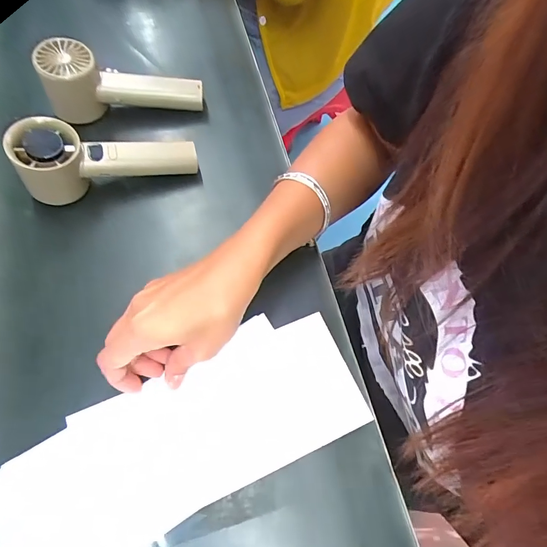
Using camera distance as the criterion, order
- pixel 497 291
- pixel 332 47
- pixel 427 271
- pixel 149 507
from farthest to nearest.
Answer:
pixel 332 47, pixel 149 507, pixel 427 271, pixel 497 291

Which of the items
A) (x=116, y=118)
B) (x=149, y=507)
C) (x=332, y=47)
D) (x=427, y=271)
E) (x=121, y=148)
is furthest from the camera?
(x=332, y=47)

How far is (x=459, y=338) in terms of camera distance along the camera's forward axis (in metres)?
0.22

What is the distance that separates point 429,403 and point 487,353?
0.174 feet

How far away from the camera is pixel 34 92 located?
1.223 feet

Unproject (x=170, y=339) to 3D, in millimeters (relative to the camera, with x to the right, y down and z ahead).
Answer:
(-71, 45, 263)

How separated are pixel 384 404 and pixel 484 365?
168 mm

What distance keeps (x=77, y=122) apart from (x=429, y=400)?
424 millimetres

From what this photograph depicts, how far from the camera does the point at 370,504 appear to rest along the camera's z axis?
292mm

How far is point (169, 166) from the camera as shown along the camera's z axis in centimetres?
37.6

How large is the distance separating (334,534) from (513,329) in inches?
8.04

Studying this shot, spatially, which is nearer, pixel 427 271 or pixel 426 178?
pixel 426 178

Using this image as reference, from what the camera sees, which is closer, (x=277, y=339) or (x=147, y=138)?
(x=277, y=339)

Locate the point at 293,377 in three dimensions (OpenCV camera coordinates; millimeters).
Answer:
(17, 89, 325)

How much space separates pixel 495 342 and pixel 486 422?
0.140ft

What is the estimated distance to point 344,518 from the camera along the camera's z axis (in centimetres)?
28.7

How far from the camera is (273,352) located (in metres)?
0.33

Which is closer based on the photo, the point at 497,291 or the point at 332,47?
the point at 497,291

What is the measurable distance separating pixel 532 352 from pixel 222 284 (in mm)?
183

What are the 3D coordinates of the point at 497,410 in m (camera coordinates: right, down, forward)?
(0.116, 0.071, 0.197)

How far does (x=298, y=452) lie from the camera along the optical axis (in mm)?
300

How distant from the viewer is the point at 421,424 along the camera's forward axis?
0.804ft

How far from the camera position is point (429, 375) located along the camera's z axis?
242 mm
